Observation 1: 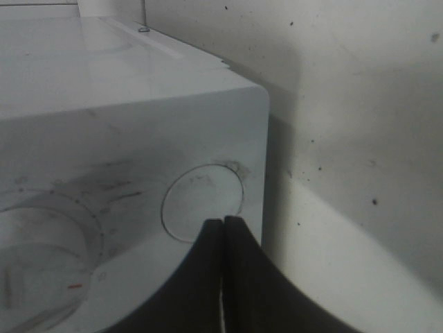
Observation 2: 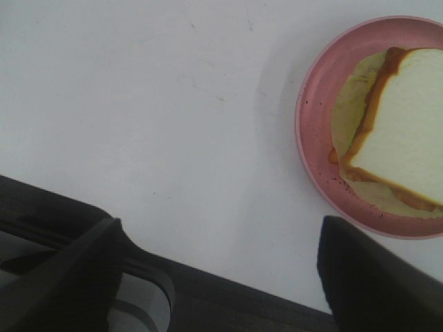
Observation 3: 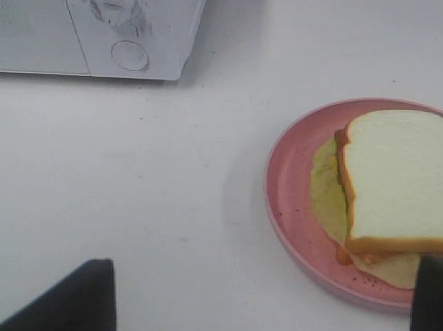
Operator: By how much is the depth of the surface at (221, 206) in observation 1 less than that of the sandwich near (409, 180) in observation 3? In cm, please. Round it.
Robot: 23 cm
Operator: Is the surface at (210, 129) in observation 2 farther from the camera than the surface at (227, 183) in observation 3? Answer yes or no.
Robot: no
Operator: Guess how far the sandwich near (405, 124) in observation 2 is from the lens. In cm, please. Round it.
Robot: 30 cm
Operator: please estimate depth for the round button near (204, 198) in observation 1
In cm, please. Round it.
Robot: 14 cm
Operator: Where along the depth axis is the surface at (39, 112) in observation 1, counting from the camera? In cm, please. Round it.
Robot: 10 cm
